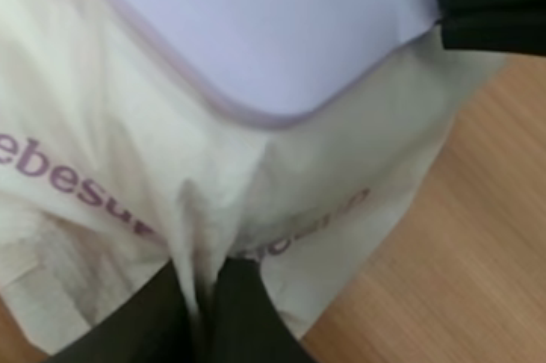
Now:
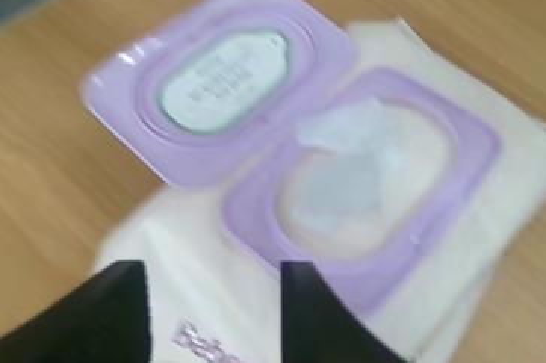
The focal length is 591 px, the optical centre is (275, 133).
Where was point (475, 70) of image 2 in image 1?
out of view
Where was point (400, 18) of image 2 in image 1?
out of view
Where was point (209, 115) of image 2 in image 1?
out of view
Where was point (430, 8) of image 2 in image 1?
out of view
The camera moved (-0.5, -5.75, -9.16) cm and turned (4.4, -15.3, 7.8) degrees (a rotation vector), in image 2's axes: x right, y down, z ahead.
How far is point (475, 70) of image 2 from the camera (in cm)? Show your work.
In image 1: out of view, so can't triangulate
Estimated depth: about 36.0 cm
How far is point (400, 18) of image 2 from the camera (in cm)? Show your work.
In image 1: out of view, so can't triangulate
Estimated depth: about 37.7 cm
